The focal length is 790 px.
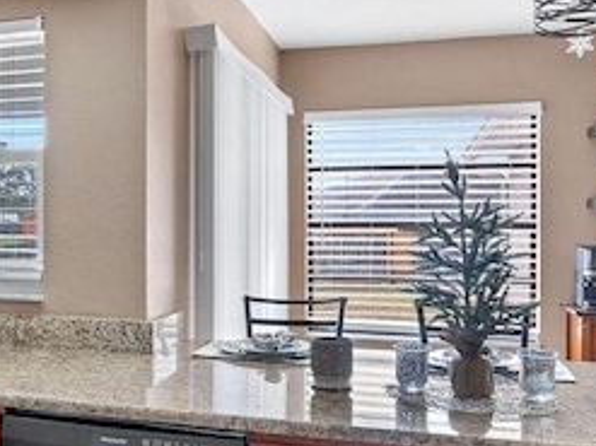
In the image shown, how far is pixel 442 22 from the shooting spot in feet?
15.6

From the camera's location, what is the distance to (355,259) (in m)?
5.25

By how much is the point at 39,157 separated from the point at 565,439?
2024 mm

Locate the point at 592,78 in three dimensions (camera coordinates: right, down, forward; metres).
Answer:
(1.72, -0.86, 5.07)

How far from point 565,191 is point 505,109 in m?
0.61

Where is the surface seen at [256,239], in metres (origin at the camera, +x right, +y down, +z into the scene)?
(-0.22, 0.09, 3.98)

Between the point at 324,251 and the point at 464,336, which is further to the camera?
the point at 324,251

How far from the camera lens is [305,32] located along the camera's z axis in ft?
15.8

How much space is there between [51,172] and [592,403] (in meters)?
1.92

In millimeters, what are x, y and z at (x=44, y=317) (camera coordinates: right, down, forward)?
(-952, 354, 2835)

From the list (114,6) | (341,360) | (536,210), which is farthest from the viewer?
(536,210)

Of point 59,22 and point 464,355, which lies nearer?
point 464,355

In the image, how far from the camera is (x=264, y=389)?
2209mm

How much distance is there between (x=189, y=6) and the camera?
3249 millimetres

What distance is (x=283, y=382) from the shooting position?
2.32 meters

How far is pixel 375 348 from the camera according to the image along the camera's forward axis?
127 inches

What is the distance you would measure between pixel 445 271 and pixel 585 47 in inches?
131

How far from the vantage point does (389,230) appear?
17.0 feet

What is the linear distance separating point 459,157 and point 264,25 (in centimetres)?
152

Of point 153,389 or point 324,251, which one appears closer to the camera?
point 153,389

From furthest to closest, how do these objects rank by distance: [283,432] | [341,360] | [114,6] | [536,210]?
[536,210] > [114,6] > [341,360] > [283,432]

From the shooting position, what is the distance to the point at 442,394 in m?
2.19

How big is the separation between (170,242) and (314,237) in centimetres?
234
